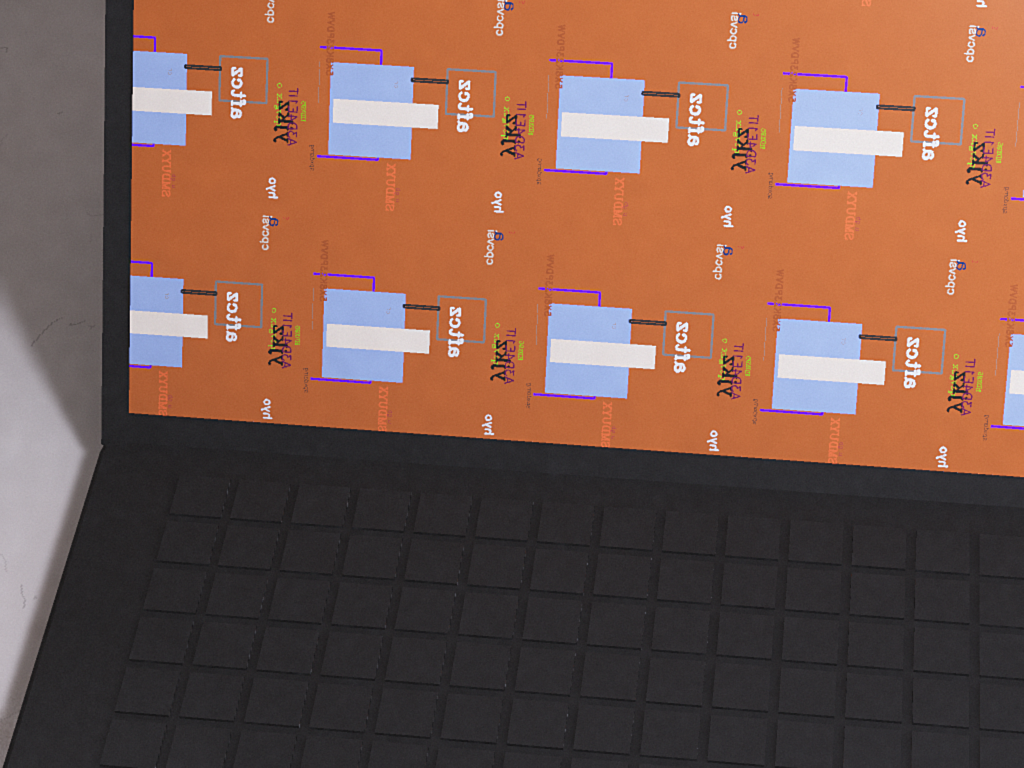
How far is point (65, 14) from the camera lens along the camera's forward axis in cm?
101.6

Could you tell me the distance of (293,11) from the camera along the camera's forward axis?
807 mm

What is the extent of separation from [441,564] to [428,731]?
0.204 ft

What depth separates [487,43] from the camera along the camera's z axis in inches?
31.58

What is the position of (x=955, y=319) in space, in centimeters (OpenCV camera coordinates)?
(13.4, -1.9, 80.5)

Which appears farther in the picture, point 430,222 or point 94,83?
point 94,83

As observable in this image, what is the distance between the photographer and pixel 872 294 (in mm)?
806

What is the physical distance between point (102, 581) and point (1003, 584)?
27.0 cm

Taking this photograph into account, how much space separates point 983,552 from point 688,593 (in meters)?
0.090

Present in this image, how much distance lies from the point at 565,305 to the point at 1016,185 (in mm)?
140

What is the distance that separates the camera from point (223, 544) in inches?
31.97

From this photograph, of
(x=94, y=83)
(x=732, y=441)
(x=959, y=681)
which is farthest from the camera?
(x=94, y=83)

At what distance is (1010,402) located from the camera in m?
0.808

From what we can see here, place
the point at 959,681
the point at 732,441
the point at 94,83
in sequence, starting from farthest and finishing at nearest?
1. the point at 94,83
2. the point at 732,441
3. the point at 959,681

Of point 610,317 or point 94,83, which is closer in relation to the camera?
point 610,317

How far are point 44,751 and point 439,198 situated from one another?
0.203 meters

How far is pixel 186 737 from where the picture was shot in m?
0.762

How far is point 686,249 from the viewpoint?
80.9 centimetres

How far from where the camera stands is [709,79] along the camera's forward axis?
0.797 metres

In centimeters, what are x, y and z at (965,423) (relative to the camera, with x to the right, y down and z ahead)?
(13.8, 1.2, 81.1)

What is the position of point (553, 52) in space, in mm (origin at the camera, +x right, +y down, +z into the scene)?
(12, -99, 801)

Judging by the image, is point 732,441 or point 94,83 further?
point 94,83

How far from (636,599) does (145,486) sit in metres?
0.159
